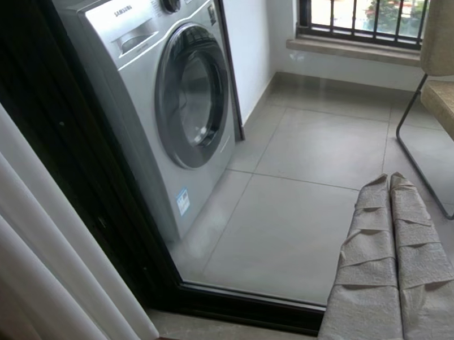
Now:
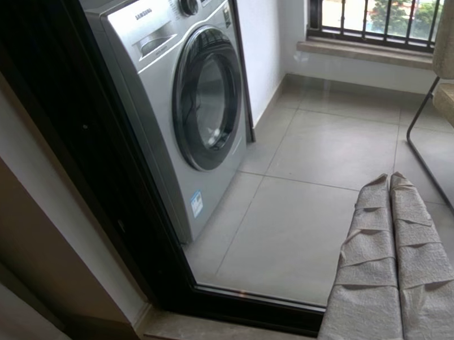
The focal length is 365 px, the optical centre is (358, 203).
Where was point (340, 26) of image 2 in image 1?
[329, 24]
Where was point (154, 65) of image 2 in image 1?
[135, 62]
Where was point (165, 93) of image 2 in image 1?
[148, 90]
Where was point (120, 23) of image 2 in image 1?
[99, 20]
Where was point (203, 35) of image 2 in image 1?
[188, 33]
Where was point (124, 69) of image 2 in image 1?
[103, 66]
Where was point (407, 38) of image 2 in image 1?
[397, 35]
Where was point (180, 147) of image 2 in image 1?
[164, 145]
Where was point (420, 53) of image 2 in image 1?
[409, 51]
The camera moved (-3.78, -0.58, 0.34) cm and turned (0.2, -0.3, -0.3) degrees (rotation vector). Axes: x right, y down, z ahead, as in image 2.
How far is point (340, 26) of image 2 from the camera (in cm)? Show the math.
Same point in image 1: (329, 24)
Lens distortion: small
Corrected for the turn = (329, 24) rotated by (-0.2, 0.3, 0.3) degrees = (332, 26)
Shift in x = 332 - 340 = -8 px, too small to triangulate
Depth by eye ≈ 167.1 cm
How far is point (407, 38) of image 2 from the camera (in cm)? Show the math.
Same point in image 1: (397, 35)
Lens distortion: small
Corrected for the turn = (397, 35) rotated by (-0.2, 0.3, 0.3) degrees = (400, 37)
Shift in x = 400 - 407 = -7 px, too small to triangulate
Depth by eye ≈ 167.1 cm
